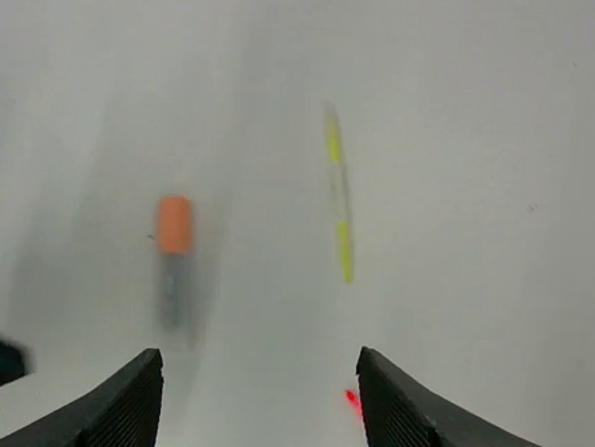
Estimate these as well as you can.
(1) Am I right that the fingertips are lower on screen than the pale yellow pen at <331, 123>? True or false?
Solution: true
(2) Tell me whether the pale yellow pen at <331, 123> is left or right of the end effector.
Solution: right
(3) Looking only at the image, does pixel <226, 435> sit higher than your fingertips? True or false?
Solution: false
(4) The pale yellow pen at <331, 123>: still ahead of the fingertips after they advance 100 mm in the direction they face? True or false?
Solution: true
